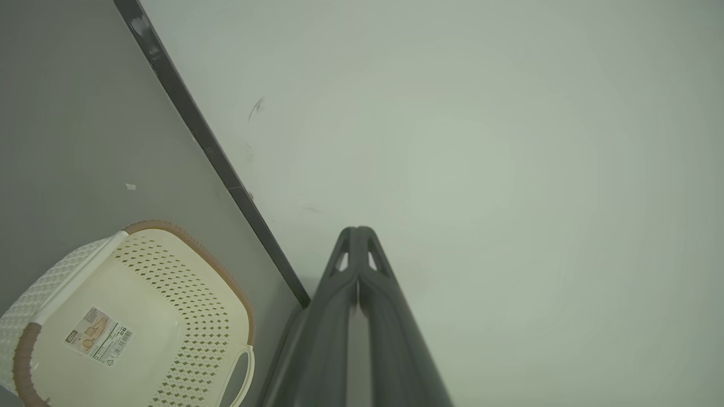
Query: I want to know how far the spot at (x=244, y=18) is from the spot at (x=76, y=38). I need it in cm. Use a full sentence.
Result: A straight line from the spot at (x=244, y=18) to the spot at (x=76, y=38) would be 25.2 cm long.
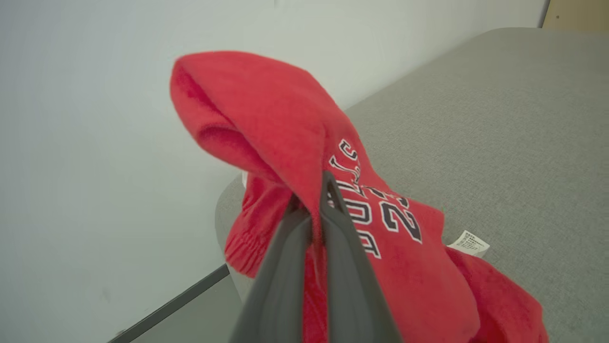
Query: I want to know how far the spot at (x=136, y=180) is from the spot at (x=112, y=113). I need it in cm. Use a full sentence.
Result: A straight line from the spot at (x=136, y=180) to the spot at (x=112, y=113) would be 13.8 cm long.
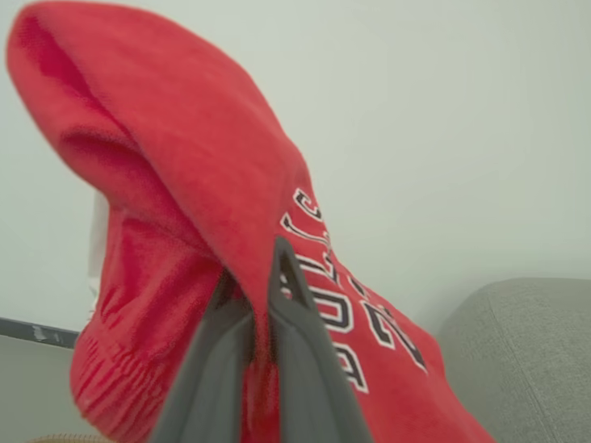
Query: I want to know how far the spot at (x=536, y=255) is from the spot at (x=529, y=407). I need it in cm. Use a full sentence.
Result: A straight line from the spot at (x=536, y=255) to the spot at (x=529, y=407) would be 25.7 cm long.
